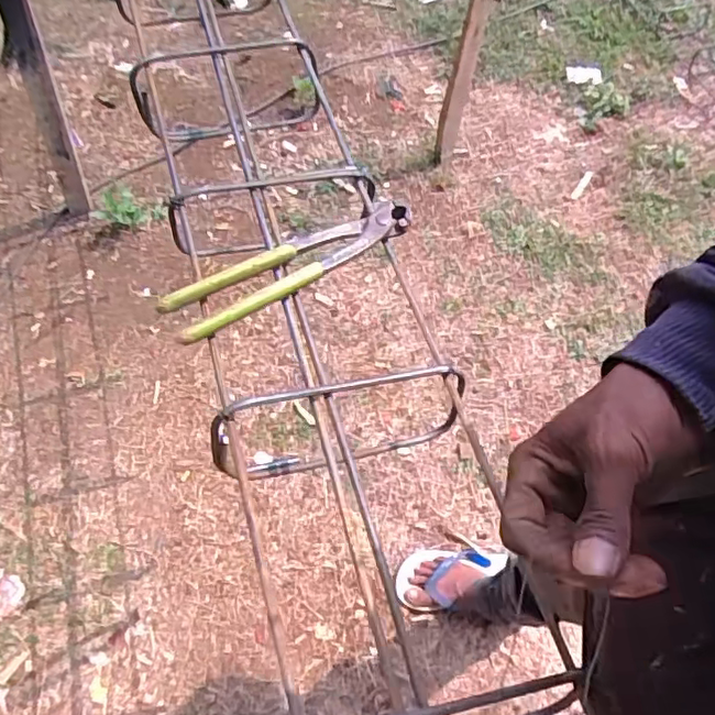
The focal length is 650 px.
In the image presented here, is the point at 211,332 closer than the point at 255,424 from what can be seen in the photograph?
Yes

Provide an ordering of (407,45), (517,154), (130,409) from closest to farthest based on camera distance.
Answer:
(130,409)
(517,154)
(407,45)

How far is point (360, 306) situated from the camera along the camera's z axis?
1.558 metres

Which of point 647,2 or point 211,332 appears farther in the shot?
point 647,2

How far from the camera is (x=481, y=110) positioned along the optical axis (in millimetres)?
1978

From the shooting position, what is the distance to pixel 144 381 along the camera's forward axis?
1.413m

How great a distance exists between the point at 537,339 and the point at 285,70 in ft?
3.702

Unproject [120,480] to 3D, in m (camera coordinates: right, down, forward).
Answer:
(-0.477, 0.247, 1.313)

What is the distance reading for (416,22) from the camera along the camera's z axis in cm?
221.4

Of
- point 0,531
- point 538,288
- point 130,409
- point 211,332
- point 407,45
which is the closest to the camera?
point 211,332

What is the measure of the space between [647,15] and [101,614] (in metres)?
2.463

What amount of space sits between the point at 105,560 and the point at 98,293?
62.5 cm

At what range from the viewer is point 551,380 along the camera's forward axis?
1469mm

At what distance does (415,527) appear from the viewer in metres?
1.278

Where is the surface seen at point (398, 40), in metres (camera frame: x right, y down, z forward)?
(0.137, -1.054, 2.166)

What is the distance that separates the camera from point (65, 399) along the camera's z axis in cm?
137.7

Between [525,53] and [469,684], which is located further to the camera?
[525,53]

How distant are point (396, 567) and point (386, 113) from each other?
1289mm

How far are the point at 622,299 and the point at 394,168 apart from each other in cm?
69.8

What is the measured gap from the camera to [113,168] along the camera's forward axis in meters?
1.796

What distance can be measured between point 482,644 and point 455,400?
33.43 inches

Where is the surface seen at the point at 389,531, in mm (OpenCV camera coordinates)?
(63, 340, 1272)

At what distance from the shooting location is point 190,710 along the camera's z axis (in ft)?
3.678
